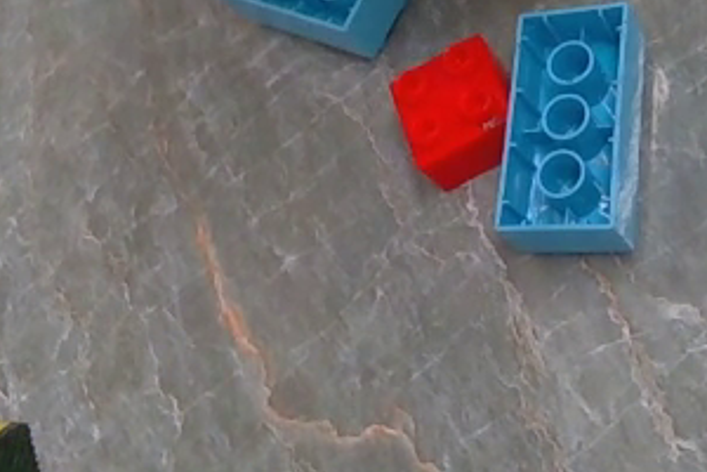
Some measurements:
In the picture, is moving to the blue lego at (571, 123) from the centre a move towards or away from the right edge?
Towards

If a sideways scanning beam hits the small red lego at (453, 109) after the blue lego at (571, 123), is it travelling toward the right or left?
Left

